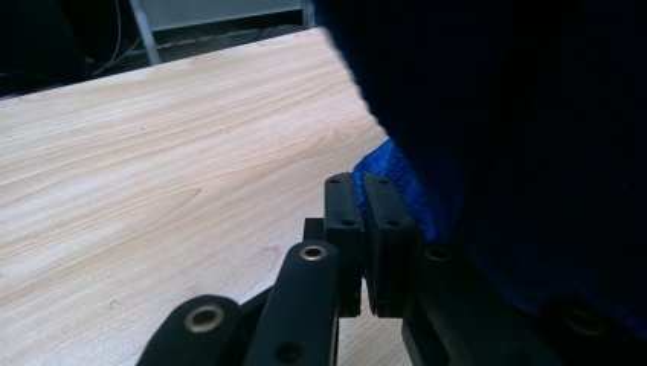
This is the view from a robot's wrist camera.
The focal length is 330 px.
Question: In the actual world, the spot at pixel (31,255) is how far from the spot at pixel (136,37)?
Answer: 173.8 centimetres

Question: Give me the depth of the spot at pixel (228,115).
Answer: 25.6 centimetres

Question: I want to know how far the spot at pixel (74,73) is from the camera.
Answer: 118.0 centimetres

Question: How much distance lies between the spot at pixel (74,73) and the spot at pixel (212,83), point to point?
Answer: 123.7 centimetres

Question: From where this photo was taken, how far away is the spot at pixel (212,83)?
Answer: 28.8 centimetres

Question: what depth is the spot at pixel (136,37) at
Answer: 155.8 centimetres

Question: Where along the depth axis is the spot at pixel (31,255), counting from the camera?
Answer: 16.5 centimetres

Question: How far back from the lens is the spot at pixel (141,317)?
Answer: 14.6 centimetres

